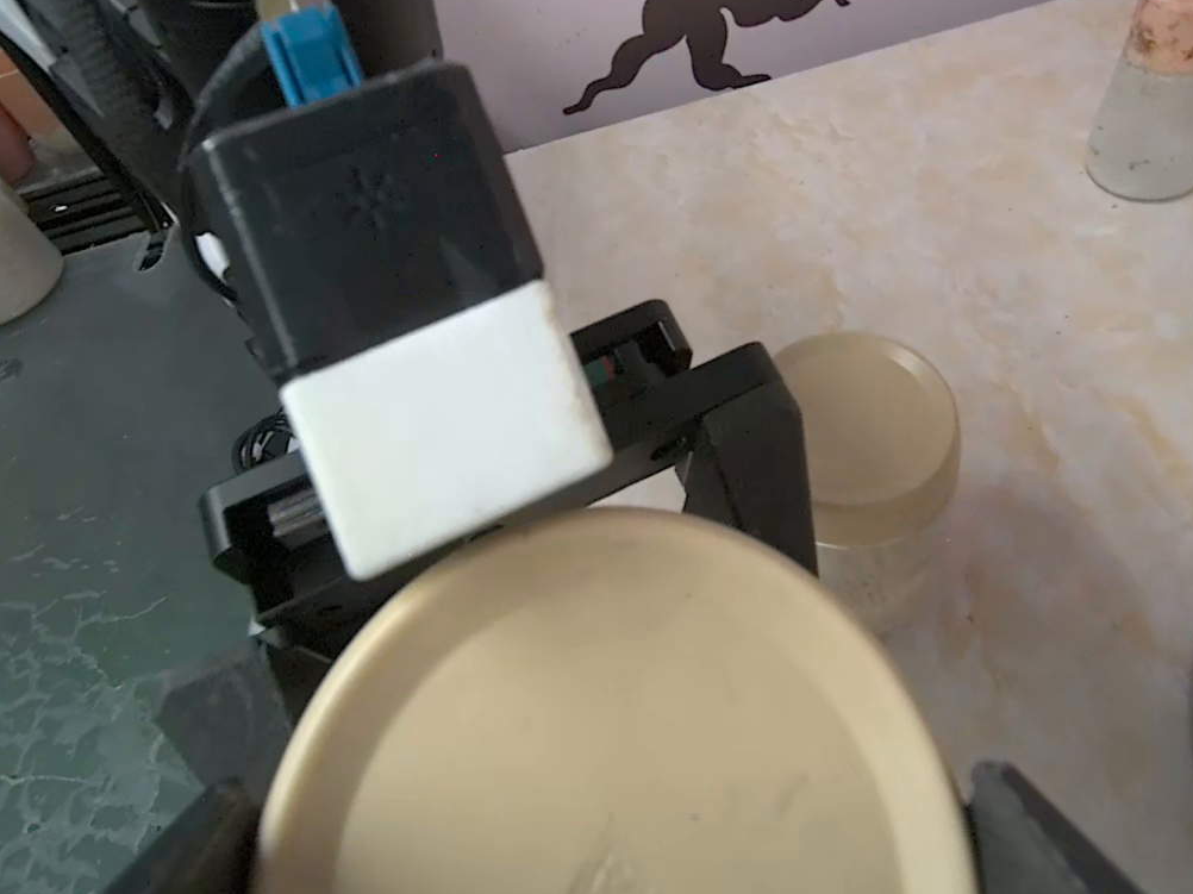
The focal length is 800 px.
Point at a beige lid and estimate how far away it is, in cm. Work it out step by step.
Position in the image: (618, 861)
Endpoints: (267, 807), (959, 807)
Size in the image = 959 - 267 = 692 px
Actual size ≈ 7.9 cm
Depth = focal length × actual size / size in the image = 800 × 7.9 / 692 = 9.1 cm
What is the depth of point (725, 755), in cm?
9.1
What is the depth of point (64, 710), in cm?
44.2
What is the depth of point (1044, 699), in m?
0.337
